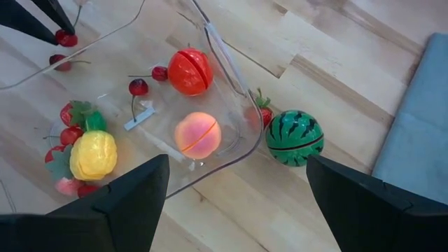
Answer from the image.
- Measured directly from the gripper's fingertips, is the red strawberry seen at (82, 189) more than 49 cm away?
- No.
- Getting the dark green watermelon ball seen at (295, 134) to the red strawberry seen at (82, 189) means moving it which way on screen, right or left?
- Left.
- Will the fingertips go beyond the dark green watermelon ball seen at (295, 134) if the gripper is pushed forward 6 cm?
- No.
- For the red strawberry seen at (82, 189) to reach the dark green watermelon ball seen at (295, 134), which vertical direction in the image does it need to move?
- Up.
